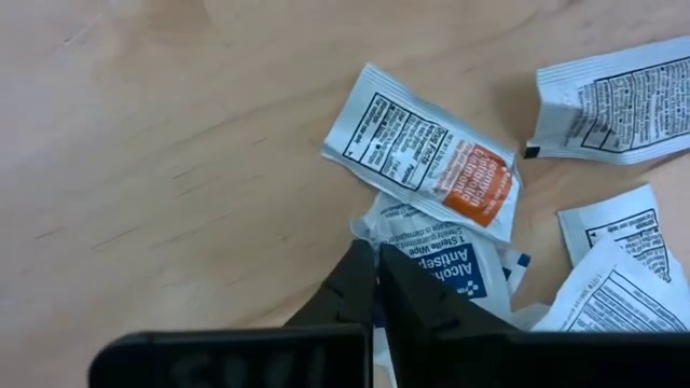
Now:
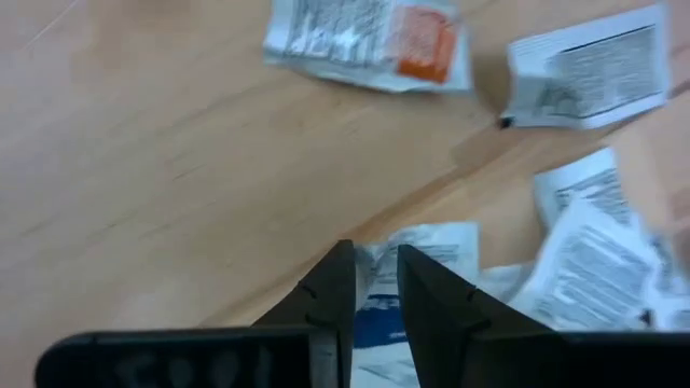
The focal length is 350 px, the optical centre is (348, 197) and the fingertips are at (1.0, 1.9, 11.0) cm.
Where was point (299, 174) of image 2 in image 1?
[308, 194]
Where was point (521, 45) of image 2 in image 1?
[550, 72]
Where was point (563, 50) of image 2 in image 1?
[598, 78]
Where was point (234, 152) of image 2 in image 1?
[246, 169]
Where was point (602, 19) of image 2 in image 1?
[646, 46]
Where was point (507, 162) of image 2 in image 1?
[529, 194]
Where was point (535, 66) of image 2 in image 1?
[564, 95]
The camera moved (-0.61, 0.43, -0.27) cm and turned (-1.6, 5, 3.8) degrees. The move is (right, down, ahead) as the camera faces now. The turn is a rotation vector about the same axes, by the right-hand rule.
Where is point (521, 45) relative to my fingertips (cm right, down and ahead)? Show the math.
Match in image 1: (550, 72)
Lens distortion: small
Without the rotation = (550, 72) rotated by (1.6, -5, -3.8) degrees = (504, 55)
Parallax in x = 504 − 521 = -17 px
Pixels from centre = 504 − 348 = 156 px
Depth = (focal length × move right − pixels from centre × move ahead) ÷ parallax = (350 × (-0.61) − 156 × (-0.27)) ÷ (-17) = (-213.5 − (-42.12)) ÷ (-17) = -171.38 ÷ (-17) = 10.1 cm
Right of the camera = (x − centre x) × depth ÷ focal length = (521 − 348) × 10.1 ÷ 350 = 5.0 cm
Down from the camera = (y − centre y) × depth ÷ focal length = (45 − 197) × 10.1 ÷ 350 = -4.4 cm
From the fingertips = (right, down, depth) − fingertips = (5.0, -4.4, 10.1) − (1.0, 1.9, 11.0) = (4.0, -6.3, -0.9) cm
Would the fingertips close on that exact spot? no
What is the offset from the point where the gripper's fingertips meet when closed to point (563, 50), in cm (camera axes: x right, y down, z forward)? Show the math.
Match in image 1: (598, 78)
Lens distortion: small, but there's too little parallax to triangulate reliably
Estimated depth ≈ 10.5 cm
Right of the camera = (x − centre x) × depth ÷ focal length = (563 − 348) × 10.5 ÷ 350 = 6.5 cm
Down from the camera = (y − centre y) × depth ÷ focal length = (50 − 197) × 10.5 ÷ 350 = -4.4 cm
From the fingertips = (right, down, depth) − fingertips = (6.5, -4.4, 10.5) − (1.0, 1.9, 11.0) = (5.5, -6.3, -0.5) cm
Would the fingertips close on that exact spot? no
